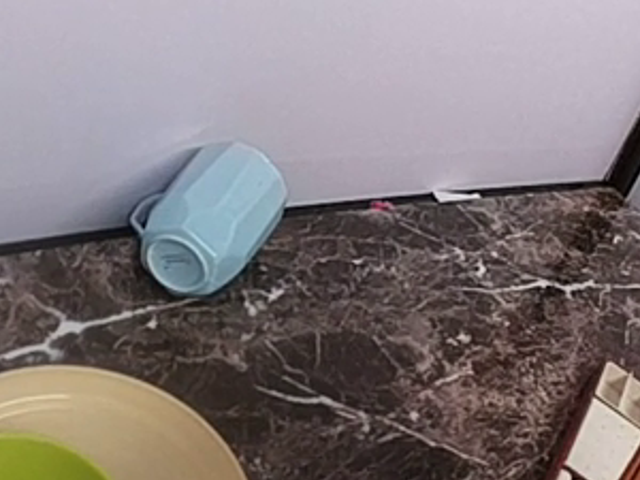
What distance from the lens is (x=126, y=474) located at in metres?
0.384

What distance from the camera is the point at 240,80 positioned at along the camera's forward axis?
568mm

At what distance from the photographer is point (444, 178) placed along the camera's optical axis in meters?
0.787

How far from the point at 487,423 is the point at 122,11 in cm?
38.8

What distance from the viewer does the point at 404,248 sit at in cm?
66.4

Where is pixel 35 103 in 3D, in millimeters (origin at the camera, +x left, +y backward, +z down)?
(195, -480, -99)

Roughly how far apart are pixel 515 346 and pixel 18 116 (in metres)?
0.430

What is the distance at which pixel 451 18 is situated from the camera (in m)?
0.650

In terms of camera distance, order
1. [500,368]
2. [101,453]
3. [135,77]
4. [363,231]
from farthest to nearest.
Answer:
[363,231] > [500,368] > [135,77] > [101,453]

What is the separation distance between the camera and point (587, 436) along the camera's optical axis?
50.5 centimetres

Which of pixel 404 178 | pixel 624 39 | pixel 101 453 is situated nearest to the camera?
pixel 101 453

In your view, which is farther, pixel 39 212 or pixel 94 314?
pixel 39 212

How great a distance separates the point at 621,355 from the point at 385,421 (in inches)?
11.26

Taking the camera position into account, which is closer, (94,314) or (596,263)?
(94,314)

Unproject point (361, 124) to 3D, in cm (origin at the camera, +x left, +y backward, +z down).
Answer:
(-4.0, -67.1, -10.5)

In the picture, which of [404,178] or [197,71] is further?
[404,178]

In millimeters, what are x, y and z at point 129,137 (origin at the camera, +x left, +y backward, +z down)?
(143, -543, -80)

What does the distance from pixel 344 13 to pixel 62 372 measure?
0.362 meters

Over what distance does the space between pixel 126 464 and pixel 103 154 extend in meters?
0.251

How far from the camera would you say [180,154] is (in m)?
0.580

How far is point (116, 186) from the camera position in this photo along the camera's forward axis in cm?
56.4

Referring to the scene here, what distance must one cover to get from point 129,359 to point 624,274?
0.555 m

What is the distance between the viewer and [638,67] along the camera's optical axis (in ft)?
2.846
